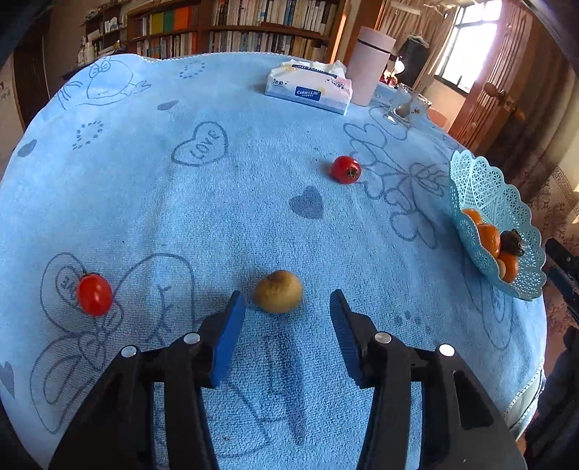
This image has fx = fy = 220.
Query: Would the red tomato seen at 346,170 take up less of the picture if it were relocated to the yellowish fruit seen at 278,293's position?
[a] yes [b] no
Result: b
Query: Scanning this photo from bottom to top, which do you reach first, the yellowish fruit seen at 278,293 or the red tomato seen at 346,170?
[a] the red tomato [b] the yellowish fruit
Result: b
Query: Moving straight from the camera at a steady speed, which of the yellowish fruit seen at 278,293 or the red tomato seen at 346,170 would be reached later?
[a] the red tomato [b] the yellowish fruit
Result: a
